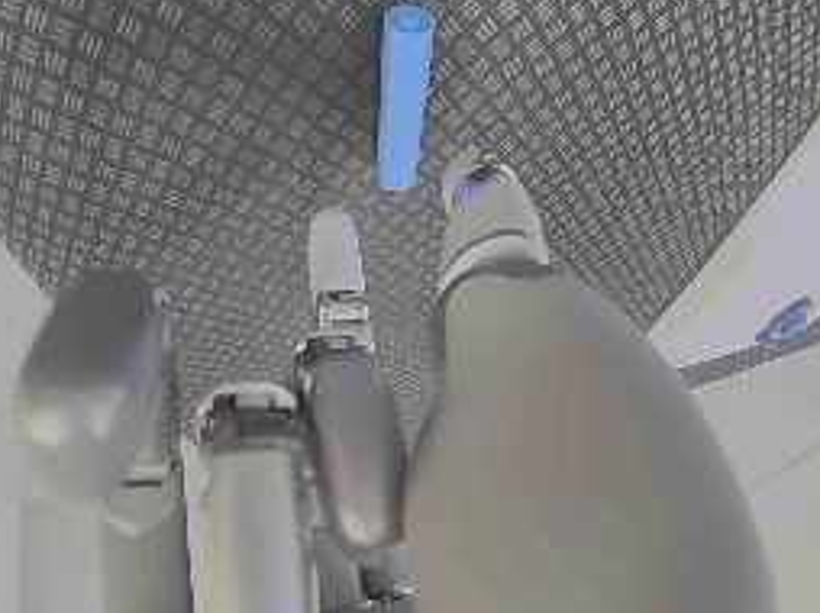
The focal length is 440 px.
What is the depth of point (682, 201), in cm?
21.6
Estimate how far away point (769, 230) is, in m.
0.250
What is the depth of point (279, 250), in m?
0.177
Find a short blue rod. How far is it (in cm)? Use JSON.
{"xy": [405, 95], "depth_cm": 11.9}
